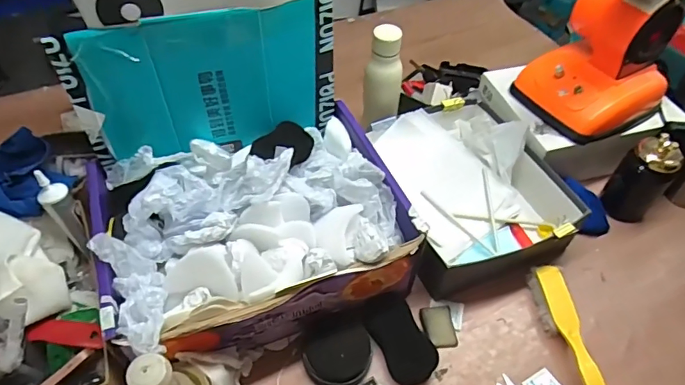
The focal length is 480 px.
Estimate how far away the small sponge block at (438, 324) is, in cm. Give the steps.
Endpoints: (433, 306), (443, 348)
Physical size ~ 6.2 cm
Size in the image = sqrt((443 - 433)**2 + (348 - 306)**2) = 43 px
Distance = focal length * physical size / size in the image = 480 * 6.2 / 43 = 69.2 cm
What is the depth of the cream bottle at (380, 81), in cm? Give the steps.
Endpoints: (384, 23), (380, 120)
Physical size ~ 16.9 cm
Size in the image = sqrt((384 - 380)**2 + (120 - 23)**2) = 97 px
Distance = focal length * physical size / size in the image = 480 * 16.9 / 97 = 83.6 cm
